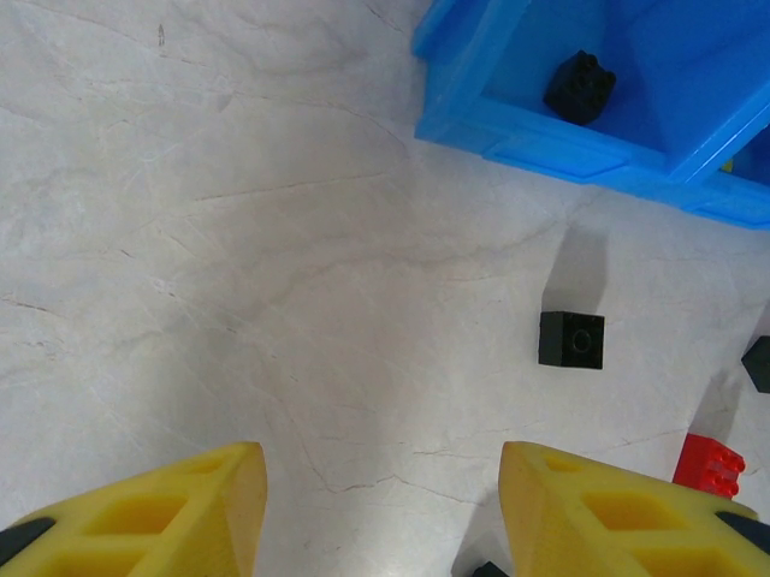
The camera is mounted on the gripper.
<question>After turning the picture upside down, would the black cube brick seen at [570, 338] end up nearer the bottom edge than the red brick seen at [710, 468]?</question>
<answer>yes</answer>
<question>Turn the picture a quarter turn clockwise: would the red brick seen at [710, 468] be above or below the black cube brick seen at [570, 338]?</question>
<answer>below</answer>
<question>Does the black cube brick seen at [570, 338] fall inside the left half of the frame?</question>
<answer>no</answer>
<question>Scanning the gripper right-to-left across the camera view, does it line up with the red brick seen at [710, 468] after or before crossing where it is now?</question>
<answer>before</answer>
